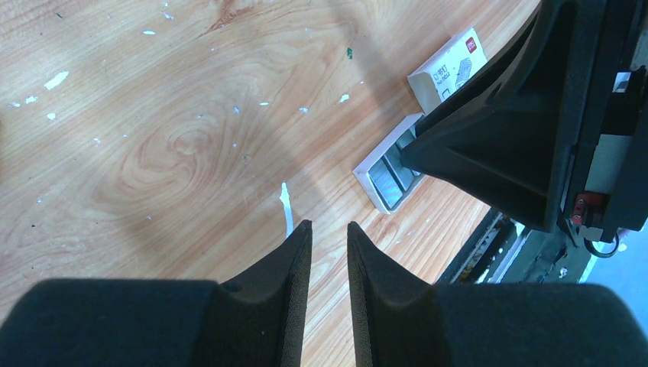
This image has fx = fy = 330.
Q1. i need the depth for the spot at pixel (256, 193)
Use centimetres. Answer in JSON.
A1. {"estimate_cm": 16.0}

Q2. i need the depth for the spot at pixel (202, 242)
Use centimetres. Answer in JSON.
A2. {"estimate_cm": 14.8}

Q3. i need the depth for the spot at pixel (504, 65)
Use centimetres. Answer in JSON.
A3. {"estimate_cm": 13.8}

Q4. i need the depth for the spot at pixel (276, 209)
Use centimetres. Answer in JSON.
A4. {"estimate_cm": 16.5}

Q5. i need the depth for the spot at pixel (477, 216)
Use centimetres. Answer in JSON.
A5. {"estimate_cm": 24.4}

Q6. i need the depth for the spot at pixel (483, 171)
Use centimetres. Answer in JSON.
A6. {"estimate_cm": 15.3}

